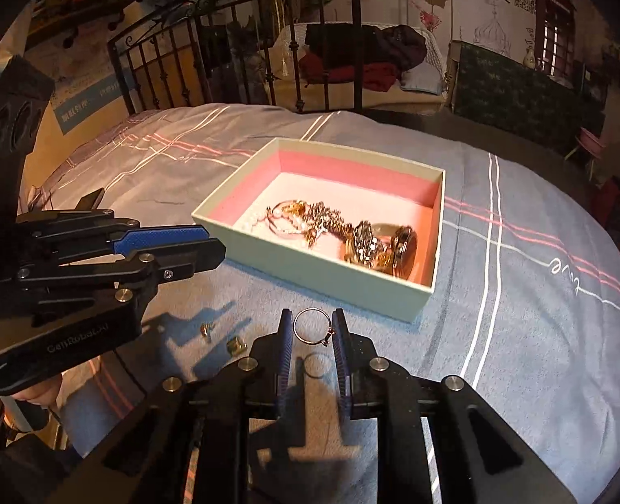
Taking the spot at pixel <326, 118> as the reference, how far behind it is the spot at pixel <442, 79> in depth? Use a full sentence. Measured from the camera, the spot at pixel <442, 79> sits behind the spot at pixel <326, 118> by 63.7 cm.
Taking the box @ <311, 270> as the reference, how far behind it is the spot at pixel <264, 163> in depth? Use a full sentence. Measured from the camera, the spot at pixel <264, 163> sits behind the box @ <311, 270> by 10.2 cm.
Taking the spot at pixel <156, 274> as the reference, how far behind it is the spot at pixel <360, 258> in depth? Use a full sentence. Measured from the camera, the spot at pixel <360, 258> sits behind the spot at pixel <156, 274> by 11.4 cm.
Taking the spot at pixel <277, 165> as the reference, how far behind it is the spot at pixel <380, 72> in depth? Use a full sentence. Measured from the camera, the spot at pixel <380, 72> sits behind the spot at pixel <277, 165> by 82.7 cm.
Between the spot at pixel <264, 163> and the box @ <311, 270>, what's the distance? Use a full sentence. The real-world distance between the spot at pixel <264, 163> and the box @ <311, 270> is approximately 16.4 cm.
